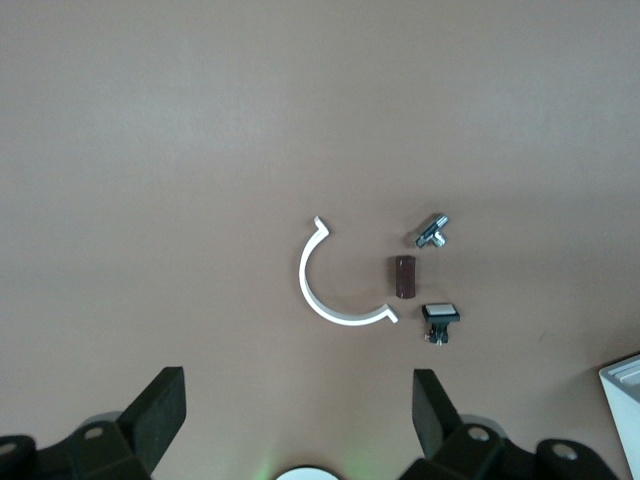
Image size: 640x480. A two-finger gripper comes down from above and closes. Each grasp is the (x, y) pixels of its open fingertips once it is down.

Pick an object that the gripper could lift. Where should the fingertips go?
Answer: [[388, 275], [418, 274]]

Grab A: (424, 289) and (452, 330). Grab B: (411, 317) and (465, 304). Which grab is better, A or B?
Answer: B

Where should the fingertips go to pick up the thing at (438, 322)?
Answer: [[434, 296], [439, 347]]

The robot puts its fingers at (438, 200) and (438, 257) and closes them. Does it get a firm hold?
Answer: Yes

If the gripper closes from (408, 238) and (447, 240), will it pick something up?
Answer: Yes

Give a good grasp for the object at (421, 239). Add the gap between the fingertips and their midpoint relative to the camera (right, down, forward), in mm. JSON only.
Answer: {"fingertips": [[412, 250], [446, 207]], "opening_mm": 80, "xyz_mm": [158, -22, 576]}

